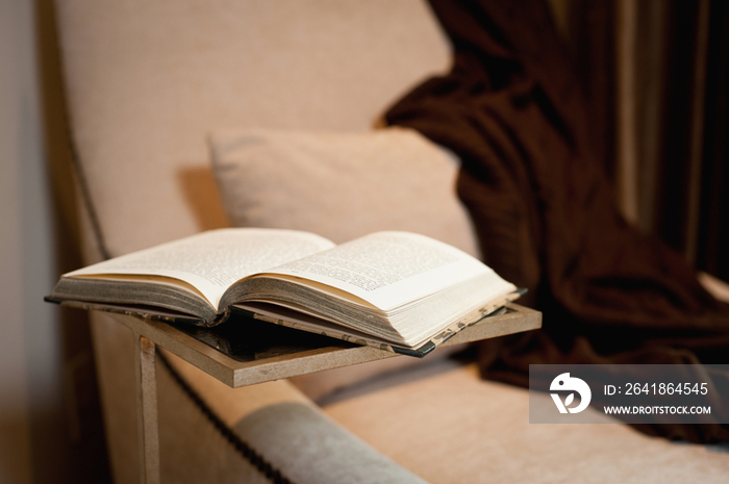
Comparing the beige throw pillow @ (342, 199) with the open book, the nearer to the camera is the open book.
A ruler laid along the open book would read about 27.7 centimeters.
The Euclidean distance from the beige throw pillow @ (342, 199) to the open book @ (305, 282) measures 29.5 centimeters.
